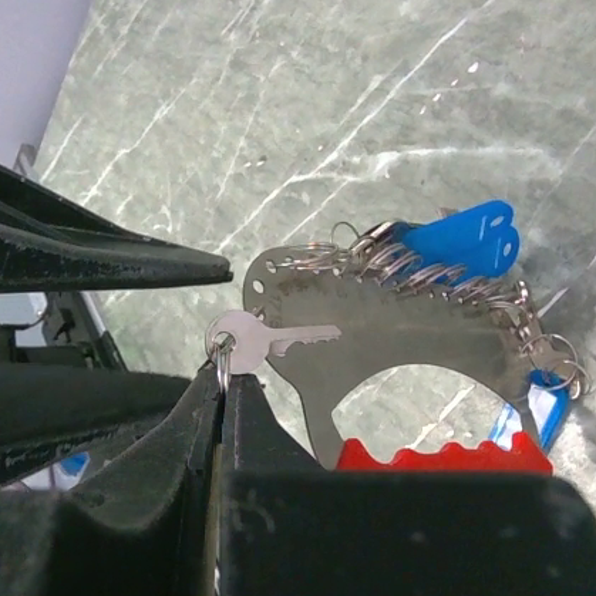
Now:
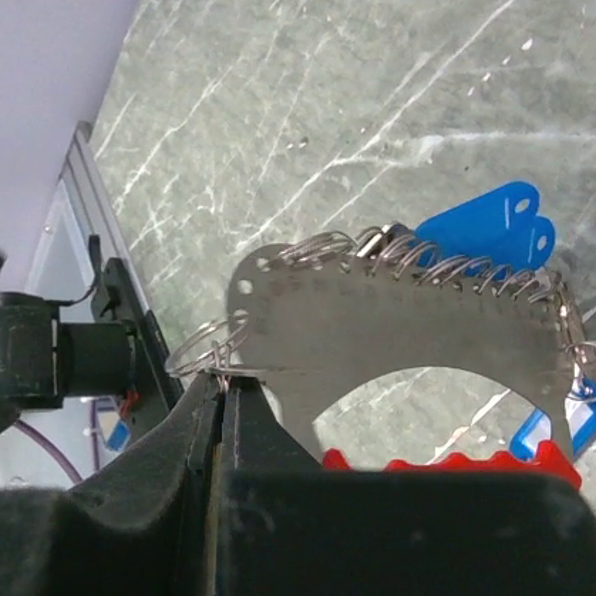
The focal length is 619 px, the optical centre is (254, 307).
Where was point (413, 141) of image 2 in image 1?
[370, 157]
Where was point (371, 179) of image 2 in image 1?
[331, 194]
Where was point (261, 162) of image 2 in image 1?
[218, 181]
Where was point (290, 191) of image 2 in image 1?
[250, 208]
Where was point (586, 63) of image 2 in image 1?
[528, 84]
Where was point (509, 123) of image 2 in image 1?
[460, 139]
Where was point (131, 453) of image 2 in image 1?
on the gripper
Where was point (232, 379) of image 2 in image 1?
on the gripper
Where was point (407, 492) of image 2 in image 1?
on the gripper
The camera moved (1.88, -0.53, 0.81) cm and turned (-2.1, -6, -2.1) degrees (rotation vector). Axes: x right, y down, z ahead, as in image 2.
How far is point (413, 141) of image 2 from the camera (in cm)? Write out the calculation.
Same point in image 1: (370, 157)
Lens distortion: small
Without the rotation = (370, 157) rotated by (2.1, 6, 2.1) degrees = (446, 134)
Disparity in x = 446 - 413 = 33 px
Pixels from centre = 446 - 254 = 192 px
Depth = (focal length * move right - pixels from centre * move ahead) / disparity = (619 * 1.88 - 192 * 0.81) / 33 = (1163.72 - 155.52) / 33 = 1008.2 / 33 = 30.6 cm
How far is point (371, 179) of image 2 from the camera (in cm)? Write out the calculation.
Same point in image 1: (331, 194)
Lens distortion: small
Without the rotation = (331, 194) rotated by (2.1, 6, 2.1) degrees = (403, 172)
Disparity in x = 403 - 371 = 32 px
Pixels from centre = 403 - 254 = 149 px
Depth = (focal length * move right - pixels from centre * move ahead) / disparity = (619 * 1.88 - 149 * 0.81) / 32 = (1163.72 - 120.69) / 32 = 1043.03 / 32 = 32.6 cm
